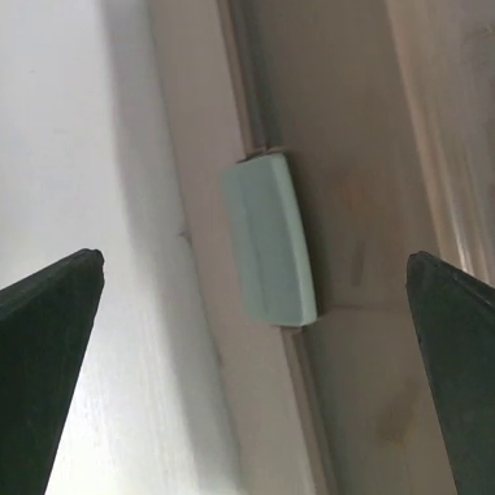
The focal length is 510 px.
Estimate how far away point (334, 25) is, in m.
0.248
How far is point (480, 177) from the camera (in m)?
0.241
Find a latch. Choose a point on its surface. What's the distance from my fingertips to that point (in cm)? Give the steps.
Where the fingertips would meet: pixel (252, 261), depth ≈ 14.9 cm
Latch: pixel (270, 242), depth ≈ 27.3 cm
Forward = object depth − fingertip depth = 27.3 − 14.9 = 12.4 cm
Right of the fingertips ≈ 0.7 cm
Down from the fingertips ≈ 0.5 cm
Straight-line distance = √(forward² + right² + down²) = √(12.4² + 0.7² + 0.5²) = 12.4 cm
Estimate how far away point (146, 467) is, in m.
0.329
